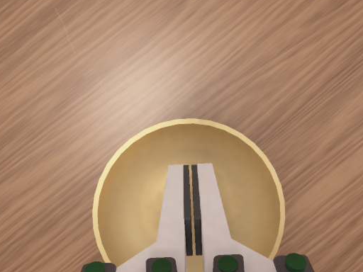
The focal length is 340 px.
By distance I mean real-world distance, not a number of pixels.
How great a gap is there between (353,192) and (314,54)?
0.333 ft

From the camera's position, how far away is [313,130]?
23.5cm

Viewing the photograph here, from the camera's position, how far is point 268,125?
0.768ft

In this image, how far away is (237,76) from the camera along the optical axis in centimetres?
23.2

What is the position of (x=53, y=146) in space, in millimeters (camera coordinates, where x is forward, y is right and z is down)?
(231, -88, 7)

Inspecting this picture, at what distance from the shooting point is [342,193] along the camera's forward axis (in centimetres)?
23.8

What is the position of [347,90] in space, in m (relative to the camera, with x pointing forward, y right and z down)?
(0.234, 0.116, -0.032)

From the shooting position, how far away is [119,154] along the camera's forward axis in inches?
8.06

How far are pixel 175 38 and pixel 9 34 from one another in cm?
11.2

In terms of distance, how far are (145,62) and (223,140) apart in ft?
0.25

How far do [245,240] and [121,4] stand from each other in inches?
7.12

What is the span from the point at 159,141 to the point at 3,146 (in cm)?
10.8

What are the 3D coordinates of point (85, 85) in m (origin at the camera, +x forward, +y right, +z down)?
(0.230, -0.066, -0.035)

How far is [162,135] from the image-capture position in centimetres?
21.5

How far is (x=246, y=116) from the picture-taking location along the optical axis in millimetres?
233

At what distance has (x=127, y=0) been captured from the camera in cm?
22.7

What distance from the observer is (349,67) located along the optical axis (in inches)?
9.18

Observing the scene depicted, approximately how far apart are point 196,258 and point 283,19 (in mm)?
176
